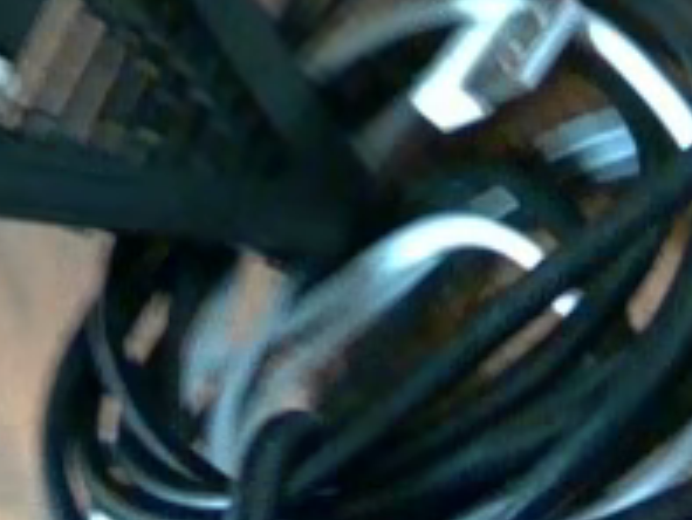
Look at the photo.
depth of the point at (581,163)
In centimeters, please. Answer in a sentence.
The camera sees the point at (581,163) at a depth of 16.3 cm.
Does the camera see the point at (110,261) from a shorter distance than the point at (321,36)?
yes
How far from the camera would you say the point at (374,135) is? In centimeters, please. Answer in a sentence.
Relative to the camera, the point at (374,135) sits at a depth of 18.4 cm.
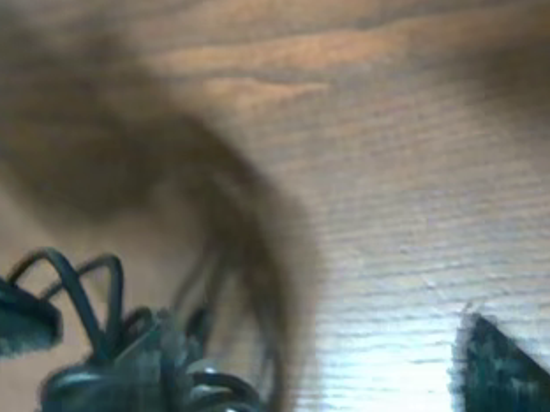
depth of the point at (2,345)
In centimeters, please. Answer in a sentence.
The camera sees the point at (2,345) at a depth of 20.8 cm.
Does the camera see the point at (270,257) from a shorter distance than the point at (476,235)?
no
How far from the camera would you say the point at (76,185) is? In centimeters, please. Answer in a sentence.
Relative to the camera, the point at (76,185) sits at a depth of 28.6 cm.
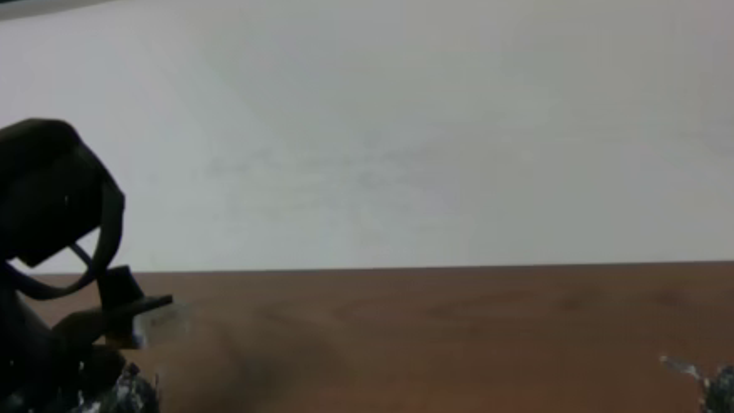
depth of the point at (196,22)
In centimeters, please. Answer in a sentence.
The camera sees the point at (196,22) at a depth of 64.8 cm.
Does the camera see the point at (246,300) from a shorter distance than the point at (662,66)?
no
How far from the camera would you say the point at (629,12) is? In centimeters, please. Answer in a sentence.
Relative to the camera, the point at (629,12) sits at a depth of 50.2 cm.
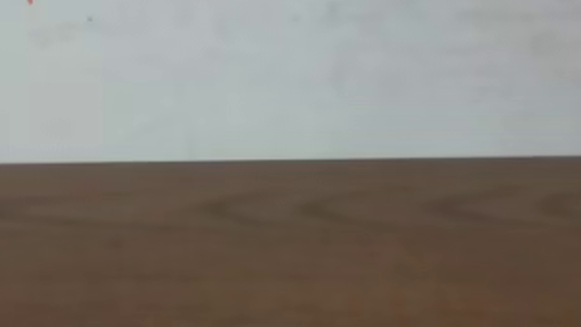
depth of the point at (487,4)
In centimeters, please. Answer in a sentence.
The camera sees the point at (487,4) at a depth of 58.7 cm.
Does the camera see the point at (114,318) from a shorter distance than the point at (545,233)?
yes
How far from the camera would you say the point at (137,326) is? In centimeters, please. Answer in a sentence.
Relative to the camera, the point at (137,326) sits at a depth of 39.8 cm.
